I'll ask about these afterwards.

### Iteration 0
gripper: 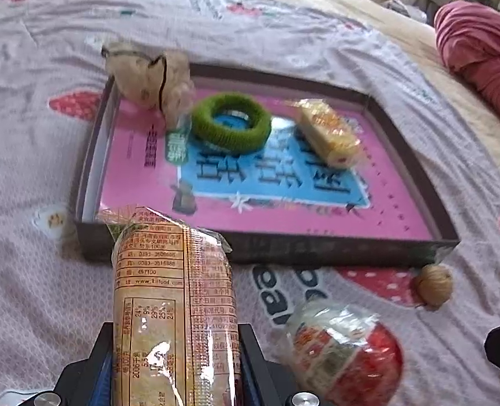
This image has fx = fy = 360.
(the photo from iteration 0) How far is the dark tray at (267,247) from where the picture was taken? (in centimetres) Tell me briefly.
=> Roughly 23.0 centimetres from the viewpoint.

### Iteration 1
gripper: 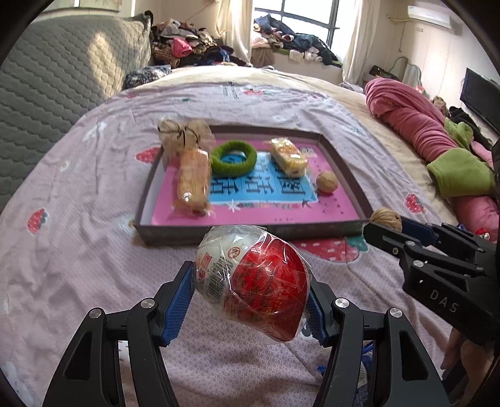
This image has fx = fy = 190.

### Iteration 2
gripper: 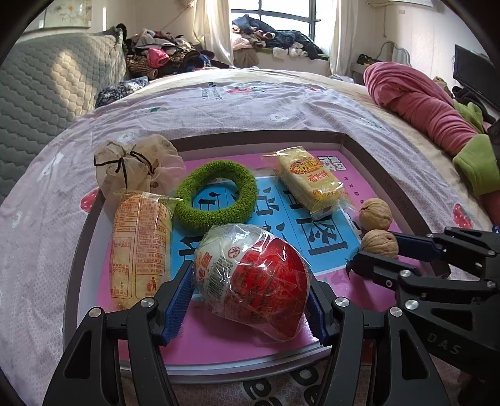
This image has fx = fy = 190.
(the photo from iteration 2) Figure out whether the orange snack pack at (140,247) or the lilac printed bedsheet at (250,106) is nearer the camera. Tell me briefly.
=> The orange snack pack is nearer the lens.
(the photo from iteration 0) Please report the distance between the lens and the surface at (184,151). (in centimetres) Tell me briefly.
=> It's 29.8 centimetres away.
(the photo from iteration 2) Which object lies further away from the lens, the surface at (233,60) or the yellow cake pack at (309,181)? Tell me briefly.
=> The surface at (233,60), it's more distant.
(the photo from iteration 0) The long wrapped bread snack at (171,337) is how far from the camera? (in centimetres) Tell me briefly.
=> Somewhere near 9.4 centimetres.
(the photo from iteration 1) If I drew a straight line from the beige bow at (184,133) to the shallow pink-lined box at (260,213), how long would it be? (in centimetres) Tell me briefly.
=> Around 16.5 centimetres.
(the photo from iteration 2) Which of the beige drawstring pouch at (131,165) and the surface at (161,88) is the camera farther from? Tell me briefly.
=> The surface at (161,88) is deeper.
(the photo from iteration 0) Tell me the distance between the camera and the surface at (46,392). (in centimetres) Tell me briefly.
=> About 6.6 centimetres.
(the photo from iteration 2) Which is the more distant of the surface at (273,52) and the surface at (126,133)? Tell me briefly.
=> The farther one is the surface at (273,52).
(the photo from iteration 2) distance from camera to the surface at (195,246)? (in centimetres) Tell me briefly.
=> 14.8 centimetres from the camera.
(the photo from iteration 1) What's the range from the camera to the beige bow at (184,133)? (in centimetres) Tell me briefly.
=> The beige bow at (184,133) sits about 26.3 centimetres away.
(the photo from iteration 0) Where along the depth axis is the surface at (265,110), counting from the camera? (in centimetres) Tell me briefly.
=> About 33.6 centimetres.
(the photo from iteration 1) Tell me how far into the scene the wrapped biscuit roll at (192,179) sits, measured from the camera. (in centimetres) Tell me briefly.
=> Roughly 22.7 centimetres.
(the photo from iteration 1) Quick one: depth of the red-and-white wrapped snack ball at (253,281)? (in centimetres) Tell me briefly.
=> 7.9 centimetres.
